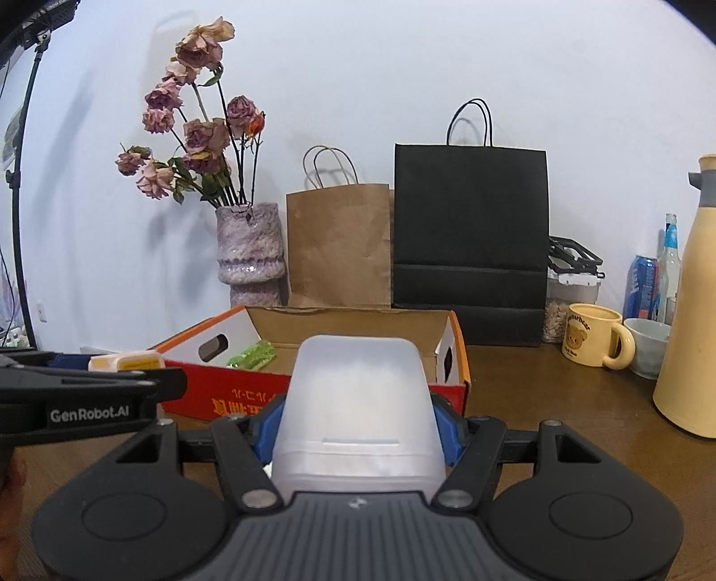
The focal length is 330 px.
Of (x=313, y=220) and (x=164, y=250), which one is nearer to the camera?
(x=313, y=220)

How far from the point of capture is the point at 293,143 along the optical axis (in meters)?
0.606

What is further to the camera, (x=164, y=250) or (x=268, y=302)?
(x=164, y=250)

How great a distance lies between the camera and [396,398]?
0.103 m

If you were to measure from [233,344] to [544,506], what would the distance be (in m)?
0.471

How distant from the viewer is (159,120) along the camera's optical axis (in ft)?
1.535

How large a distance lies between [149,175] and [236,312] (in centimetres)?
30.0

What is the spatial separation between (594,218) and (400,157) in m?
0.408

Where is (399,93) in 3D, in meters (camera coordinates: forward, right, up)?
(0.533, 0.076, 0.446)

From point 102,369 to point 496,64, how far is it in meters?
0.754

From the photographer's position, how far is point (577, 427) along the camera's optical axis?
280 millimetres

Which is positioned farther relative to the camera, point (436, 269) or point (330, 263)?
point (330, 263)

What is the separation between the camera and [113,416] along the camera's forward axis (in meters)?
0.094

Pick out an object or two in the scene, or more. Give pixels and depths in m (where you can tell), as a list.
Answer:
- plain white wall [403, 67]: 0.512 m
- yellow mug [593, 335]: 0.401 m
- brown wooden table [560, 402]: 0.332 m
- cream flask [692, 322]

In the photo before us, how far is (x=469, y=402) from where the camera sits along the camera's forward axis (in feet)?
1.157

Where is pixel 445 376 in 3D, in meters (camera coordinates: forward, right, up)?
(0.353, 0.093, -0.059)

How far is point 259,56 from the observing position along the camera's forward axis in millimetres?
551

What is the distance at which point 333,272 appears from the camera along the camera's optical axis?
59.3cm
